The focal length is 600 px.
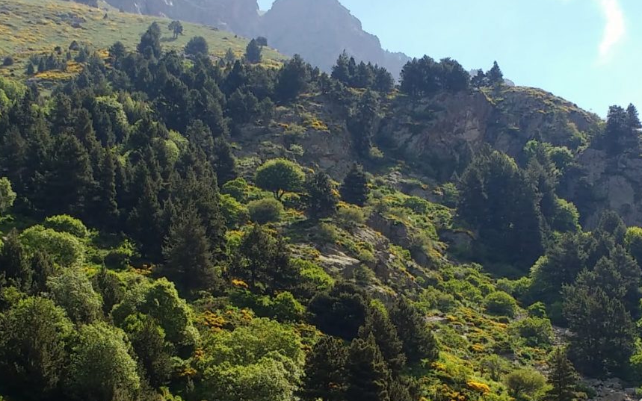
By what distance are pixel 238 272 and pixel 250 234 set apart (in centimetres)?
451

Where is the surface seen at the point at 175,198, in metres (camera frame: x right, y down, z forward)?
(-18.24, -0.29, 75.24)

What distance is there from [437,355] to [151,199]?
37241 mm

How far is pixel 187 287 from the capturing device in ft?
202

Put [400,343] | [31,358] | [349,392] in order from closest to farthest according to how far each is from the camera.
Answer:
[31,358] < [349,392] < [400,343]

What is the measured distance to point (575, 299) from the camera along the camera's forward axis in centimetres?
7991

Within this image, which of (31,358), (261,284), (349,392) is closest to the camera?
(31,358)

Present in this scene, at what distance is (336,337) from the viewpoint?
59157mm

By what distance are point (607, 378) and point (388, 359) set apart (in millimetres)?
32976

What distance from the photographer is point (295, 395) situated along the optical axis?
42206mm

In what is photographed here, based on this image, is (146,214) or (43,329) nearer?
(43,329)

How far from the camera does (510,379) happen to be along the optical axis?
2332 inches

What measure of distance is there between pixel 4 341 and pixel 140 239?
34.3 metres

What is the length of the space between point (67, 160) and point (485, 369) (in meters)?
54.0

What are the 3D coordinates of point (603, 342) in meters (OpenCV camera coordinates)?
(33.09, 16.63, 70.57)

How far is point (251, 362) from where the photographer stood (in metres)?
43.2

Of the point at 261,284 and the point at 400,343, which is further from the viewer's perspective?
the point at 261,284

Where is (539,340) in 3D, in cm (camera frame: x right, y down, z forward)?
(2821, 1800, 7763)

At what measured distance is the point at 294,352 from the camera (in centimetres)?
4698

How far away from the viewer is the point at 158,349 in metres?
41.8

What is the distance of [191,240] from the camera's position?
62261 millimetres

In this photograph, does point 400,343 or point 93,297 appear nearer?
point 93,297

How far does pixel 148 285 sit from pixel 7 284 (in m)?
10.8
